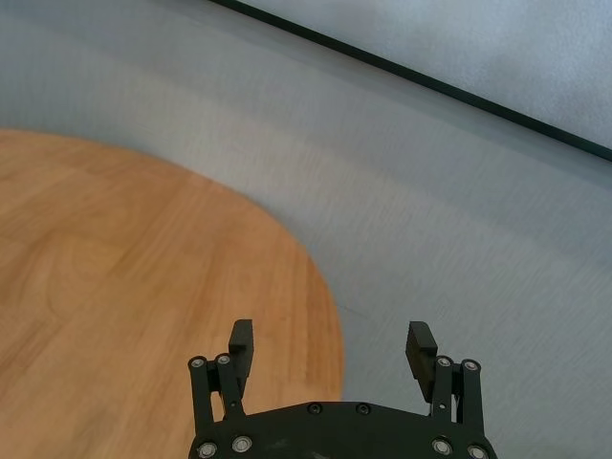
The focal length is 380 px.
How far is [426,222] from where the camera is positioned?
535mm

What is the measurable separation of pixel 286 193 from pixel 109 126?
0.31 meters

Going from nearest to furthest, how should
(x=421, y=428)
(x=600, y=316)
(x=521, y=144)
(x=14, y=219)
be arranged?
(x=421, y=428), (x=14, y=219), (x=521, y=144), (x=600, y=316)

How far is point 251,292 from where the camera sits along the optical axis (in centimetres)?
39.8

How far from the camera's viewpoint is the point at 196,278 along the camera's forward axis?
38.7 centimetres

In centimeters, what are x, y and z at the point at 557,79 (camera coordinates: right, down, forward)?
(27.7, -16.7, 41.0)

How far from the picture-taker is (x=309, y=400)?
1.003 feet

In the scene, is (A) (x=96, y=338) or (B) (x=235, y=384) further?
(A) (x=96, y=338)

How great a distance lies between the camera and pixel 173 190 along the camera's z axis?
528 millimetres

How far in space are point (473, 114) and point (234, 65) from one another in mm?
321

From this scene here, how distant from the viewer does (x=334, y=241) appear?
0.59 meters

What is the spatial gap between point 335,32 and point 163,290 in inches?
13.92

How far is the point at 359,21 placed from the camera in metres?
0.44

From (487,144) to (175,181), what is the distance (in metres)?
0.43

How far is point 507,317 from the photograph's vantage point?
1.835 feet

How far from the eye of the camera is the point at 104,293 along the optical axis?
1.082ft

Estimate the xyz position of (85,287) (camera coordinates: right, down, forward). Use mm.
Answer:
(-194, 49, 329)

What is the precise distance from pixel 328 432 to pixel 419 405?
65.7cm

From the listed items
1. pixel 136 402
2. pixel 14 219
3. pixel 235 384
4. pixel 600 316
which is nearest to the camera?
pixel 235 384

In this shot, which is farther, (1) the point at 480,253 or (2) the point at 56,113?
(2) the point at 56,113

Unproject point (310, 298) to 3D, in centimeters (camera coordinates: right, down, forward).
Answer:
(0.5, 7.5, 42.1)

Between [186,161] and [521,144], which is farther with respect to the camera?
[186,161]

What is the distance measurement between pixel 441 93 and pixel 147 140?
0.44 meters
